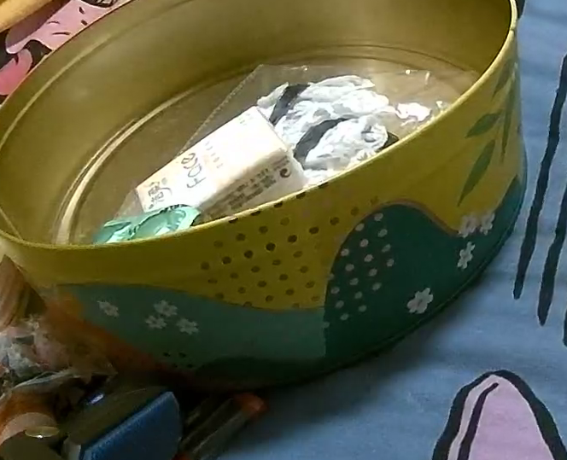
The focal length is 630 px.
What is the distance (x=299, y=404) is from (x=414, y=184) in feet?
0.318

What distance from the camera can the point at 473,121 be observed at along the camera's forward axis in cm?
21.4

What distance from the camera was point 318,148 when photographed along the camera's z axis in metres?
0.322

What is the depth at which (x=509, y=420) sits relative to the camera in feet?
0.679

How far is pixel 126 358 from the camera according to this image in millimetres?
249

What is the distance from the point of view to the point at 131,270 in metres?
0.208

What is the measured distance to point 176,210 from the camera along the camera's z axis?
0.938ft

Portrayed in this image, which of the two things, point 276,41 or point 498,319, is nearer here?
point 498,319

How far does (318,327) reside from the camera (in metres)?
0.229

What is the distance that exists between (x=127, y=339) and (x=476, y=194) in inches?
5.66

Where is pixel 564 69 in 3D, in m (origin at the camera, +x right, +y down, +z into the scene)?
(0.162, -0.096, 0.340)

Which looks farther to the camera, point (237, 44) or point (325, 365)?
point (237, 44)

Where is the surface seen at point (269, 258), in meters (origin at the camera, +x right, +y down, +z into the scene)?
(-0.005, 0.009, 0.205)

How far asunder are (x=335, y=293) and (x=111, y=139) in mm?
244

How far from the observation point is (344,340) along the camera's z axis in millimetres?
236

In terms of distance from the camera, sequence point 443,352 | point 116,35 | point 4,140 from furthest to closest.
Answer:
1. point 116,35
2. point 4,140
3. point 443,352

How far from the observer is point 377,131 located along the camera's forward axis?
0.322m

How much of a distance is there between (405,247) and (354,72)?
0.179m

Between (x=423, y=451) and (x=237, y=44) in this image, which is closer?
(x=423, y=451)

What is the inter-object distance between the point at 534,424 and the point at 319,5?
0.950 ft

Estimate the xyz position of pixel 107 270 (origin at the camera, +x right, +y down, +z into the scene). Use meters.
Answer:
(-0.060, 0.013, 0.211)

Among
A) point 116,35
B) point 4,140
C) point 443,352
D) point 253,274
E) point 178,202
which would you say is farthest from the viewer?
point 116,35

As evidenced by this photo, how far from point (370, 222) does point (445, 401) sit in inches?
2.89
